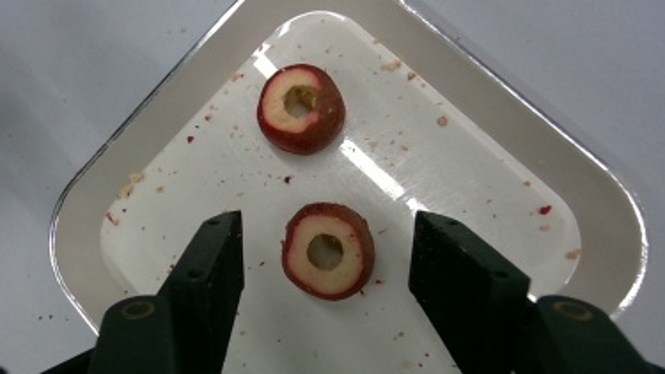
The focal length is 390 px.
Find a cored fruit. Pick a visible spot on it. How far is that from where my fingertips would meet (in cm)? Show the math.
Where the fingertips would meet: pixel (323, 241), depth ≈ 11.2 cm
Cored fruit: pixel (327, 250), depth ≈ 11.8 cm
Forward = object depth - fingertip depth = 11.8 - 11.2 = 0.6 cm
Right of the fingertips ≈ 0.2 cm
Down from the fingertips ≈ 0.3 cm
Distance = √(forward² + right² + down²) = √(0.6² + 0.2² + 0.3²) = 0.7 cm
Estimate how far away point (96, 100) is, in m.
0.161
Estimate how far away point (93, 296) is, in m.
0.140
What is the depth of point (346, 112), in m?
0.138
